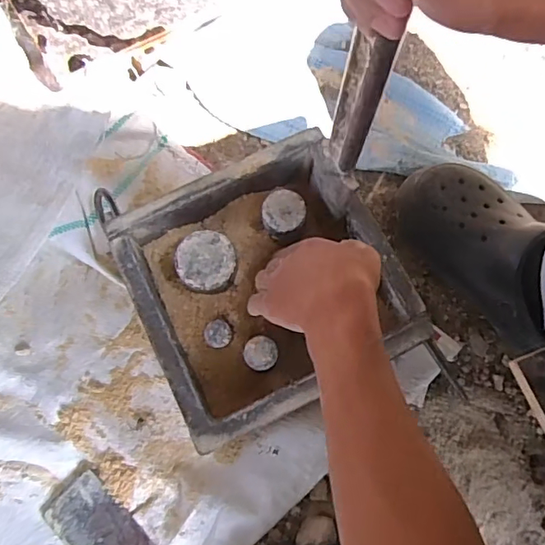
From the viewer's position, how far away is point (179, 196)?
508 millimetres

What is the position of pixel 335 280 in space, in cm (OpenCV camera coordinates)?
(4.5, 0.6, 37.1)

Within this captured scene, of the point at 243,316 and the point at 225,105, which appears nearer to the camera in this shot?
the point at 243,316

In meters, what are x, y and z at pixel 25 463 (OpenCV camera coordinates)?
(-0.265, 0.206, 0.556)

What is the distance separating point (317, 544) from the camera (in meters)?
0.52

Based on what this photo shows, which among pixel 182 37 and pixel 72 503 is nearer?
pixel 72 503

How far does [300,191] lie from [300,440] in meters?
0.27

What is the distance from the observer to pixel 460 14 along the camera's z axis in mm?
212

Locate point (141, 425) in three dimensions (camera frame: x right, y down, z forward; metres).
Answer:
(-0.143, 0.166, 0.564)

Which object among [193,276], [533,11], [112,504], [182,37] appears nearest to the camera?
[533,11]

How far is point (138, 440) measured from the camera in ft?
1.83

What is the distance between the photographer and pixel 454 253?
0.55 meters

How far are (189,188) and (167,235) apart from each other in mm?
61

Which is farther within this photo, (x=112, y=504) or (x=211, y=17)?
(x=211, y=17)

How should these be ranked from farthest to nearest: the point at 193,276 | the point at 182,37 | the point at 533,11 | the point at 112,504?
the point at 182,37
the point at 112,504
the point at 193,276
the point at 533,11

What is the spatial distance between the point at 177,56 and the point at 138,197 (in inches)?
7.31

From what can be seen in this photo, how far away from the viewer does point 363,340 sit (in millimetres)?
325

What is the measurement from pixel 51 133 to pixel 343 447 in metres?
0.50

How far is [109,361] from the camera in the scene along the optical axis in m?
0.58

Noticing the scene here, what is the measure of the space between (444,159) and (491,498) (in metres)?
0.39

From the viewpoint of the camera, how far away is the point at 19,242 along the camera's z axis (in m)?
0.57

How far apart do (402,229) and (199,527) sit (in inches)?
14.81

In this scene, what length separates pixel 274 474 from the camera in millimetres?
529
